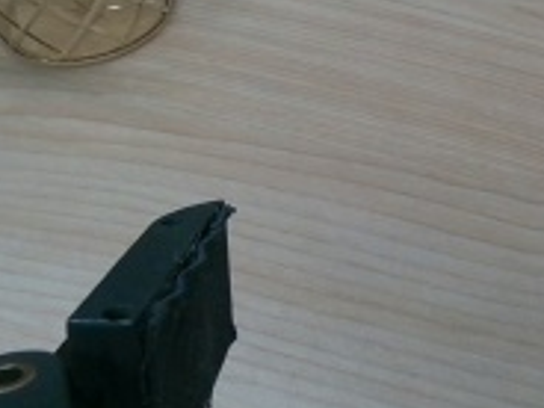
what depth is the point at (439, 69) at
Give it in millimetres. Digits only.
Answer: 227
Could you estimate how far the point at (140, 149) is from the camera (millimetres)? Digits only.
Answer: 219
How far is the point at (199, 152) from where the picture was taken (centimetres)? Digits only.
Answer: 21.4
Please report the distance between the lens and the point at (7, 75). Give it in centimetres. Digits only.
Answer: 25.0
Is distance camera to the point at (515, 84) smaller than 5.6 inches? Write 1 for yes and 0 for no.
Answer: 0
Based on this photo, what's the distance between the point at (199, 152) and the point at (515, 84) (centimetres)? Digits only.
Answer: 11.2
